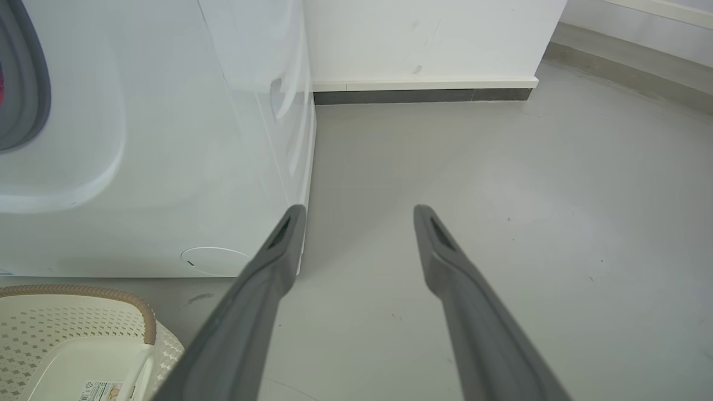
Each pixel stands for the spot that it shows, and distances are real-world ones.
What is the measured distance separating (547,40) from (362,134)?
56.1 cm

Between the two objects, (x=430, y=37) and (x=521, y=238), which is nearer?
(x=521, y=238)

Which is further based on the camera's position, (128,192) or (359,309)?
(359,309)

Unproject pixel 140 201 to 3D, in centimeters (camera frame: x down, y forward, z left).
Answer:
(0.5, 30.8, 24.6)

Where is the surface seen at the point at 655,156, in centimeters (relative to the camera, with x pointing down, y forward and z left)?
(-11.2, 70.6, -82.6)

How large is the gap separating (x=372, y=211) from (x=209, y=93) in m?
0.443

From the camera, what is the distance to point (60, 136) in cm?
26.1

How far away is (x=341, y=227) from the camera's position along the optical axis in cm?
58.7

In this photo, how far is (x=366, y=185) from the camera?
0.663 metres

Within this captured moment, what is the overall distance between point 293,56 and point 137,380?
20.18 inches

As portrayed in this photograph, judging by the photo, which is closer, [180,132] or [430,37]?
[180,132]

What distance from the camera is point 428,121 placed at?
0.819 metres

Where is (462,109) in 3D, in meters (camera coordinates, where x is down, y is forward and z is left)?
(-0.275, 0.852, -0.336)

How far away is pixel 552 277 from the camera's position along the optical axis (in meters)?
0.506

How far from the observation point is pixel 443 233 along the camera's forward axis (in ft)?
0.308

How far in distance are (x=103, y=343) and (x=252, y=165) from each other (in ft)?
1.442

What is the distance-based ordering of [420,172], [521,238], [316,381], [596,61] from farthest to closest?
[596,61] > [420,172] > [521,238] > [316,381]

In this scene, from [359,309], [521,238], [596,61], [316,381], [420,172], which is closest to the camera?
[316,381]

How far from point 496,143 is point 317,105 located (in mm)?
555

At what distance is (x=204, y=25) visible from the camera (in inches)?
6.92

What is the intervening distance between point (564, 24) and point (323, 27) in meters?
1.118

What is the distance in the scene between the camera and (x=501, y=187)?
648mm

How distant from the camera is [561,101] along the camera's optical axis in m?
0.879
